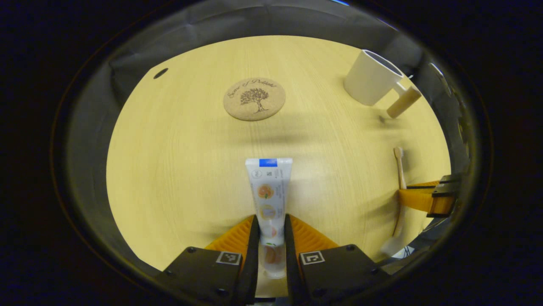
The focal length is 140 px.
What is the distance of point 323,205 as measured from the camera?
0.488 ft

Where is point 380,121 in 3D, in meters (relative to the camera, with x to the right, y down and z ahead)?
(0.204, -0.072, 0.187)

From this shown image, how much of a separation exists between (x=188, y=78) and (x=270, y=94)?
0.676ft

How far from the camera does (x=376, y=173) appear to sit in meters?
0.16

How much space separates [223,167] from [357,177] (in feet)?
0.59

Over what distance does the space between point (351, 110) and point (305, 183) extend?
0.521 ft

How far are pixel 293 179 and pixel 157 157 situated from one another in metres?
0.21

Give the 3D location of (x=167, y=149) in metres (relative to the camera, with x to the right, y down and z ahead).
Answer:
(-0.163, -0.009, 0.166)

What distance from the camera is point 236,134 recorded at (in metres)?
0.17

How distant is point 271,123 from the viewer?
0.18 metres

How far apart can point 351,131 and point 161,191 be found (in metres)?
0.30

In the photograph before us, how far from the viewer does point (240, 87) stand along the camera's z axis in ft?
0.64

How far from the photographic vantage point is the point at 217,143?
170mm

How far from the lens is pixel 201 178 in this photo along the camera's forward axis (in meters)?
0.16

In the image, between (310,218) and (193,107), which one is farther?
(193,107)

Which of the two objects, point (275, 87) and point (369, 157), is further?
point (275, 87)

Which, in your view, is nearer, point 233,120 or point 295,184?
point 295,184

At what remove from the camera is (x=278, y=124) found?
7.02 inches

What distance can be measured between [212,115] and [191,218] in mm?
169

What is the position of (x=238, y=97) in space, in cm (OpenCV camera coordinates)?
(-5.3, -10.0, 18.9)

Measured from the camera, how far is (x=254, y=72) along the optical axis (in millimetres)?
213
